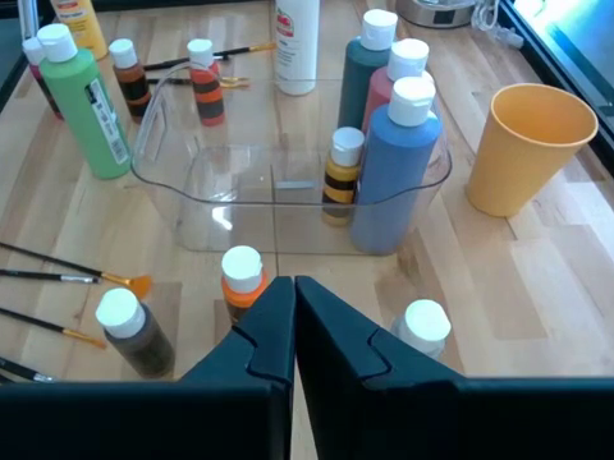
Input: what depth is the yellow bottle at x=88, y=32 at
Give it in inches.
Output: 23.5 in
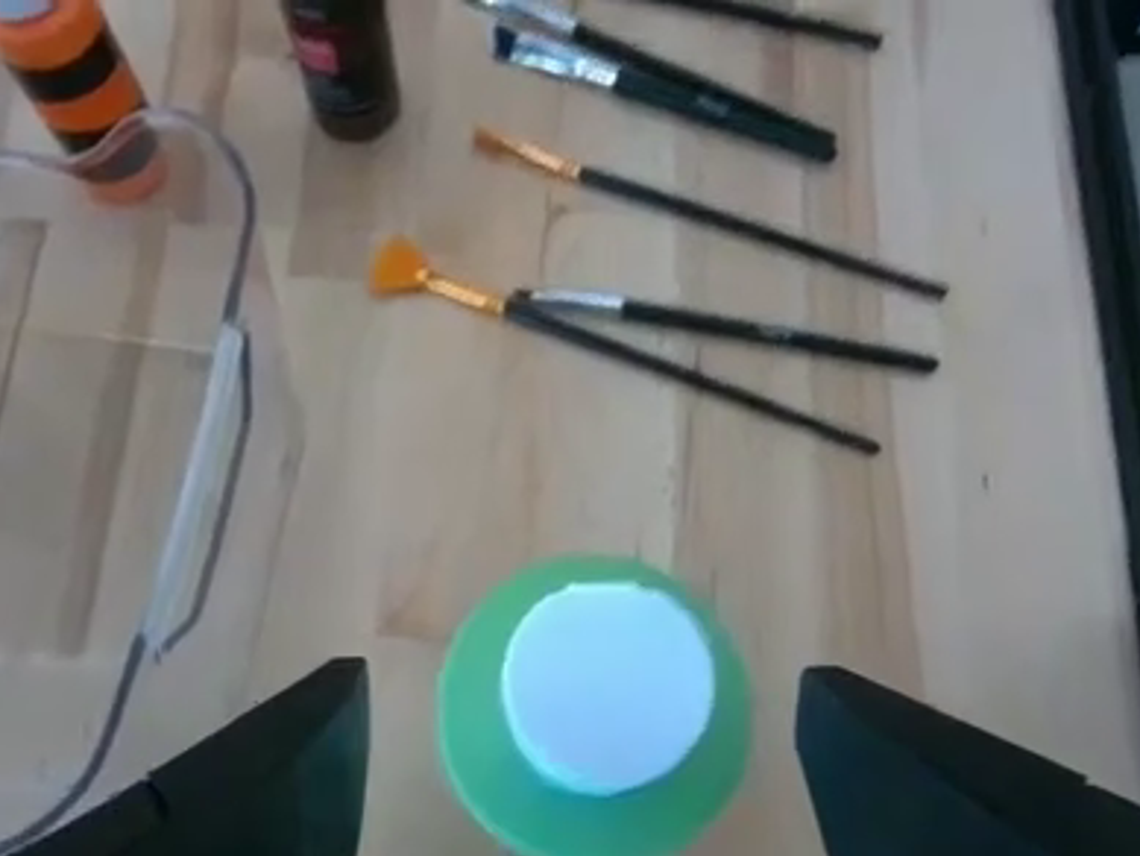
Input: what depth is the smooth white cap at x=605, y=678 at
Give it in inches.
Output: 4.8 in
